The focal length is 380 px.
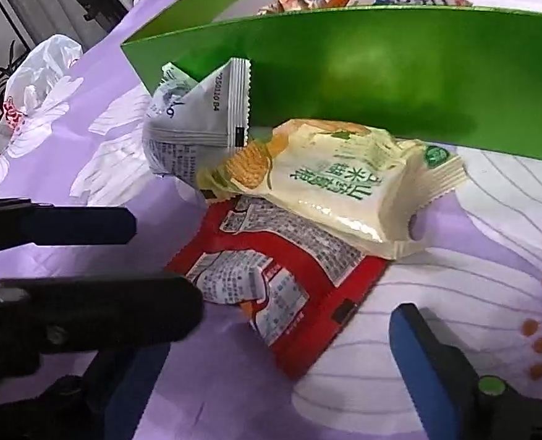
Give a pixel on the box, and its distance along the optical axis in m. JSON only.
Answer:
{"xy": [405, 80], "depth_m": 0.147}

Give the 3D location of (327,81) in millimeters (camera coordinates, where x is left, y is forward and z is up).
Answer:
(-26, 169, 65)

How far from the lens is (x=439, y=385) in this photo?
0.246 ft

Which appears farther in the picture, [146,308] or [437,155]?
[437,155]

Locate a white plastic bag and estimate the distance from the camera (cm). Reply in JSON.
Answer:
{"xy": [41, 68], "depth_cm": 68.8}

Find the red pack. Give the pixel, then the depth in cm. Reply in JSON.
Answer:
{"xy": [276, 284], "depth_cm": 12.4}

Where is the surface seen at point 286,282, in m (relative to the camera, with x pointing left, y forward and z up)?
(-0.005, 0.124, -0.021)

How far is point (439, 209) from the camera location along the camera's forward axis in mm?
143

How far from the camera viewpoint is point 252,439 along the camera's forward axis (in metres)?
0.110

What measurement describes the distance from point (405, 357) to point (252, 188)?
83mm

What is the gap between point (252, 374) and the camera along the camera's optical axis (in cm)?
12.4

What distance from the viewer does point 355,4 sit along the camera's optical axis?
16.8cm

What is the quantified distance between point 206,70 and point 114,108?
15.6cm

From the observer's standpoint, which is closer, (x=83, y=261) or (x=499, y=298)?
(x=499, y=298)

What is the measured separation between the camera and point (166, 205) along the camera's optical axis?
0.203 metres

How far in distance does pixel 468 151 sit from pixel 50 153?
1.098ft

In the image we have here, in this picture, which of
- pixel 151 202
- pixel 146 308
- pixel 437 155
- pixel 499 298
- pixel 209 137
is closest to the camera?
pixel 146 308

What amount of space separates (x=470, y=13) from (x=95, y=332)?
5.87 inches

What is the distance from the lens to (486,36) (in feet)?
0.362

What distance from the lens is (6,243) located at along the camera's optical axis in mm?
132
